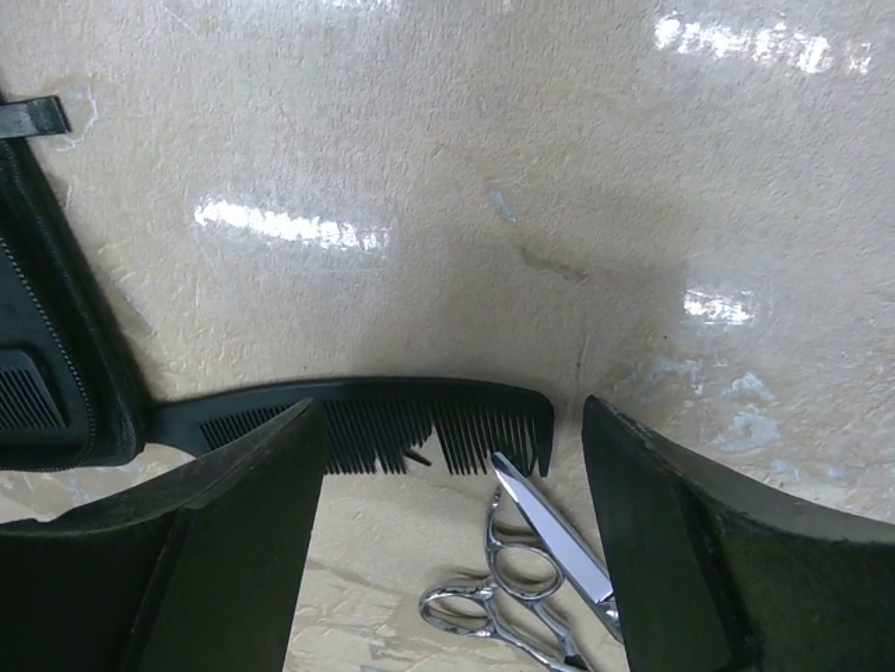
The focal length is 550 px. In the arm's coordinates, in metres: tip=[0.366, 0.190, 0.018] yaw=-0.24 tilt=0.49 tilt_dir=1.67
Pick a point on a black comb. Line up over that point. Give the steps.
Black comb: at (383, 419)
Where the gripper would land: (458, 398)
Gap right in the picture ~ -0.022 m
Gap up in the picture ~ -0.011 m
Picture right, in the arm's axes = (cos(yaw), sin(yaw)) = (cos(-0.24), sin(-0.24)) = (0.971, -0.238)
Picture up, in the arm's axes = (-sin(yaw), cos(yaw)) = (0.238, 0.971)
Move = gap right * picture right + gap up * picture up = -0.022 * (0.971, -0.238) + (-0.011) * (0.238, 0.971) = (-0.024, -0.005) m
Goal = tip + move = (0.366, 0.190) + (-0.024, -0.005) = (0.342, 0.185) m
Length of the move = sqrt((-0.024)**2 + (-0.005)**2) = 0.025 m
Lined up before the move (within 0.02 m)? 0.025 >= 0.02, so no
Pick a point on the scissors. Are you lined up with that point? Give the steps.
Scissors: at (434, 602)
Where the gripper would land: (458, 398)
Gap right in the picture ~ -0.010 m
Gap up in the picture ~ -0.091 m
Picture right, in the arm's axes = (cos(yaw), sin(yaw)) = (cos(-0.24), sin(-0.24)) = (0.971, -0.238)
Picture up, in the arm's axes = (-sin(yaw), cos(yaw)) = (0.238, 0.971)
Move = gap right * picture right + gap up * picture up = -0.010 * (0.971, -0.238) + (-0.091) * (0.238, 0.971) = (-0.031, -0.086) m
Goal = tip + move = (0.366, 0.190) + (-0.031, -0.086) = (0.335, 0.104) m
Length of the move = sqrt((-0.031)**2 + (-0.086)**2) = 0.091 m
Lined up (within 0.02 m)? 0.091 >= 0.02, so no
